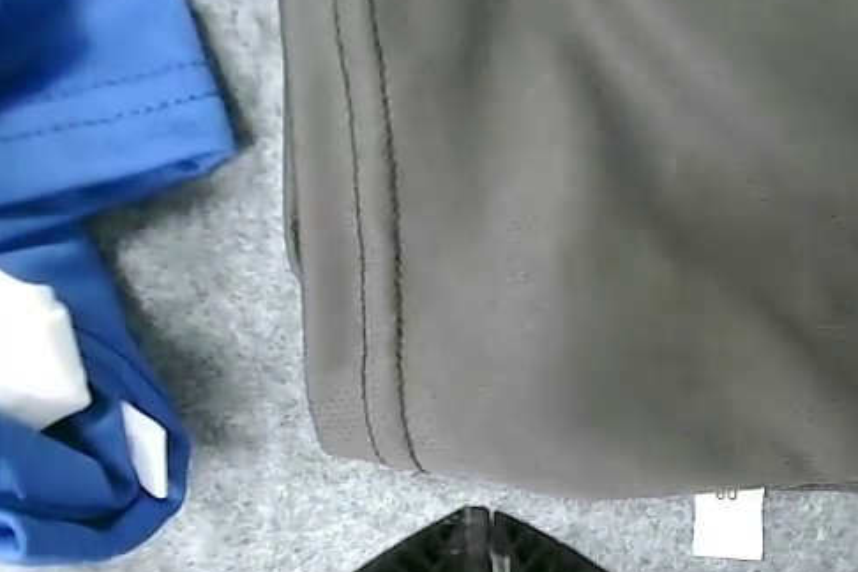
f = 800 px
> Range to the olive shirt near (712,221)?
[1] 16 cm
[2] 11 cm
[3] 23 cm
1
> Planning a pinch grasp: is the small white label narrower than the 4 cm finger gap?
[1] Yes
[2] No
1
> quick check: the small white label or the crumpled blue shirt near (76,99) closer to cam?
[1] the crumpled blue shirt
[2] the small white label
1
